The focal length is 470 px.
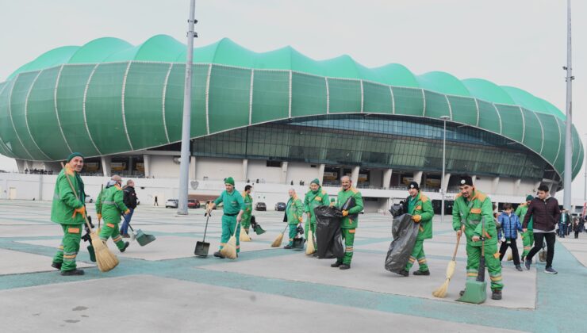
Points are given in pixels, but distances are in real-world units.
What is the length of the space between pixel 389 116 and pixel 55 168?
51.2 m

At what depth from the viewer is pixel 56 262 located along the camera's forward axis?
7.25m

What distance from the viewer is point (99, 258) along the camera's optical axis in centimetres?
726

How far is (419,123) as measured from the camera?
71.1m

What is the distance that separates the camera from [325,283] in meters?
7.59

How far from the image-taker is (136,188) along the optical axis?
59531 mm

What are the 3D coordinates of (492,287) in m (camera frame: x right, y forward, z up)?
(2.97, 6.96, -1.81)

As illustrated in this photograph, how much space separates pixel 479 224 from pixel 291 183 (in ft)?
190

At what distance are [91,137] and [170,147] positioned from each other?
991cm

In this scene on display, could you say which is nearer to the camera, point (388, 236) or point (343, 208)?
point (343, 208)

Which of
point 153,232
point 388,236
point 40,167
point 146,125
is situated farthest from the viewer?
point 40,167

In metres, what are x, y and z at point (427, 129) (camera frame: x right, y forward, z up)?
(20.64, 71.44, 5.66)

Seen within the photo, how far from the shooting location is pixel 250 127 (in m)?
63.0

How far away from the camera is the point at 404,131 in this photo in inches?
2751

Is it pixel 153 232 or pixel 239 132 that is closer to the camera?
pixel 153 232

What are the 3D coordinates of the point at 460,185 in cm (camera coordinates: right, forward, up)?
(267, 745, -30)

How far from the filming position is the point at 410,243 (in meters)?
8.55

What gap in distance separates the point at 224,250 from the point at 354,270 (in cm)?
275

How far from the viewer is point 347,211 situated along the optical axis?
9328mm

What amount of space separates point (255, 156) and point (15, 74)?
3887cm

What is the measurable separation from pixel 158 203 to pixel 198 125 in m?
11.3

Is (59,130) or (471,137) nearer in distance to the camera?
(59,130)

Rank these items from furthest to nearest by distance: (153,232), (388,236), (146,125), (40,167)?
(40,167) → (146,125) → (388,236) → (153,232)
